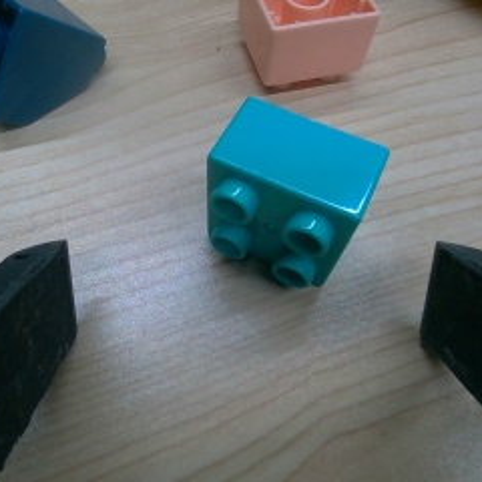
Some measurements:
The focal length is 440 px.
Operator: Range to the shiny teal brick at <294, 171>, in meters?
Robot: 0.084 m
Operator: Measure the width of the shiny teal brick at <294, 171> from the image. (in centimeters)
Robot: 3.1 cm
